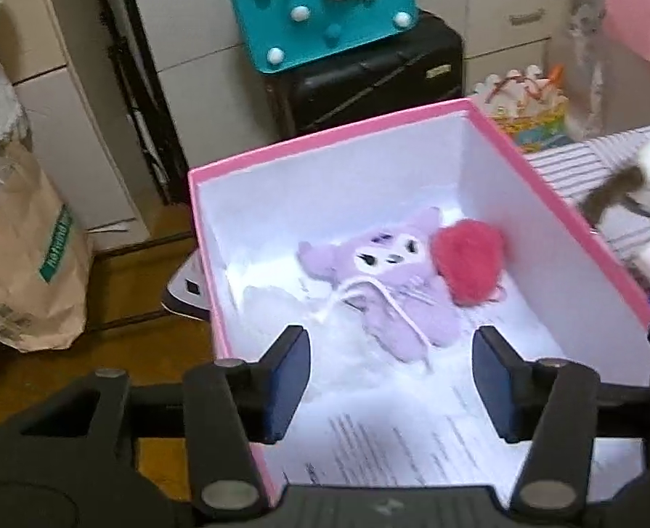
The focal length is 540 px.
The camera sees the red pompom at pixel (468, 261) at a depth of 14.2in.
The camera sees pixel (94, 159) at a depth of 45.5in.
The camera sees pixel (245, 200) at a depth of 14.6in.
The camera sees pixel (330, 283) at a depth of 15.8in.
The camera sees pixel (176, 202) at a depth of 55.5in.
